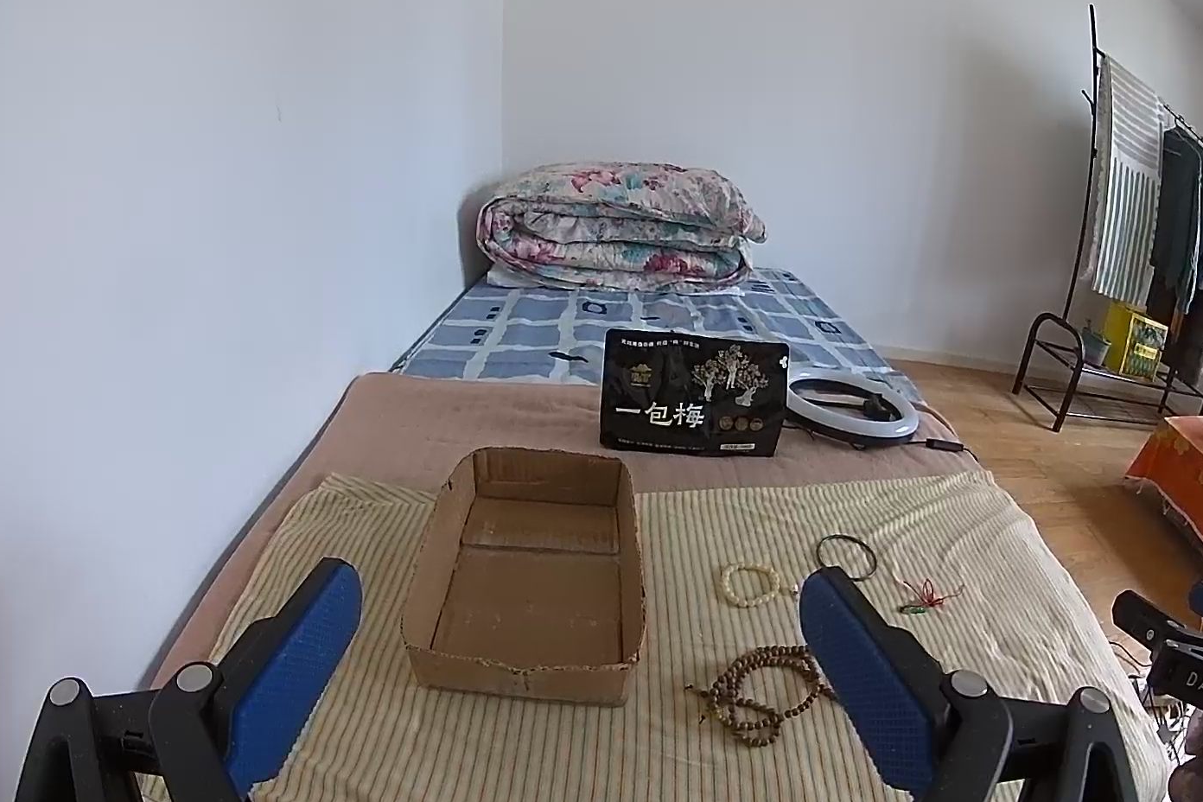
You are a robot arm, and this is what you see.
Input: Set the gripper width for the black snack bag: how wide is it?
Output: 15.0 cm.
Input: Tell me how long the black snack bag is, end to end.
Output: 23.9 cm.
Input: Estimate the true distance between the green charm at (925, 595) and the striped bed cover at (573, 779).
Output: 38.3 cm.
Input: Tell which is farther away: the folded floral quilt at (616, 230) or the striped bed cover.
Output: The folded floral quilt.
